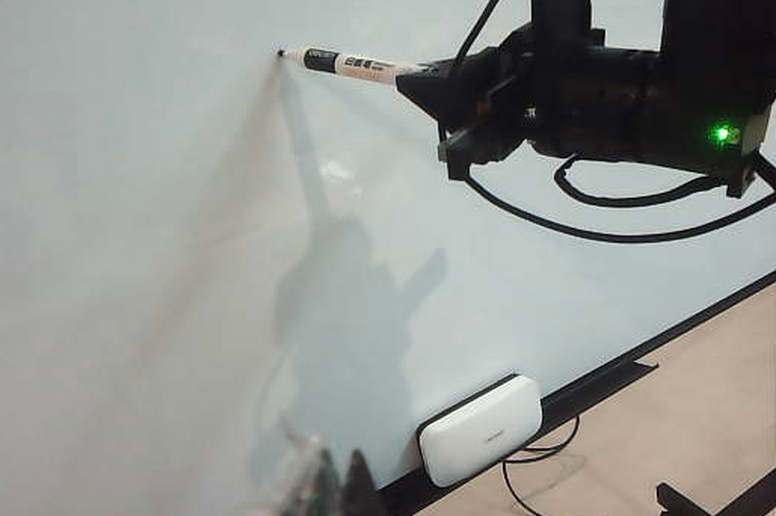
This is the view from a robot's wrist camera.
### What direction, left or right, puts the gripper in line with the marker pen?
Easy: left.

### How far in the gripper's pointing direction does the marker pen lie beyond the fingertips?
Close to 407 millimetres.

